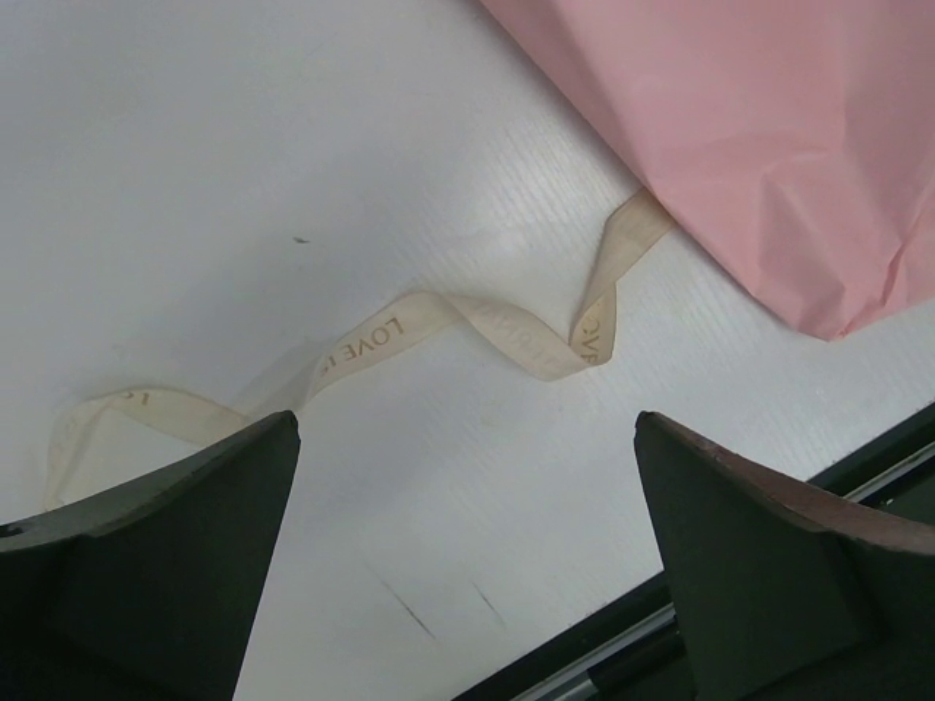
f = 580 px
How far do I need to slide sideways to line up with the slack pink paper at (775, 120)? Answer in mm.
148 millimeters right

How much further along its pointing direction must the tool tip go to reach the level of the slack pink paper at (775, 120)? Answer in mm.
181 millimeters

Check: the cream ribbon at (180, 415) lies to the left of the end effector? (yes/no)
yes

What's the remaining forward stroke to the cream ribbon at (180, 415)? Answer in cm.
8.6 centimeters

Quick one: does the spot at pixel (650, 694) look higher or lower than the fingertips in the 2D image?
lower

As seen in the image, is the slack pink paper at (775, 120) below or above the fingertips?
above

